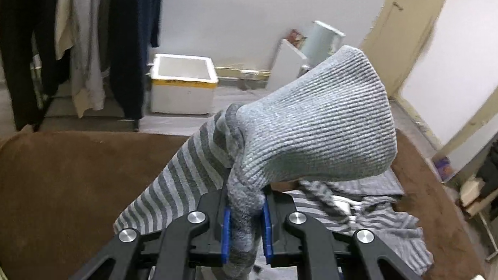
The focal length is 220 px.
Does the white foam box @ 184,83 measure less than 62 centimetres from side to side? yes
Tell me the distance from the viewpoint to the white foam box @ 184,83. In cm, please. 99.0 centimetres
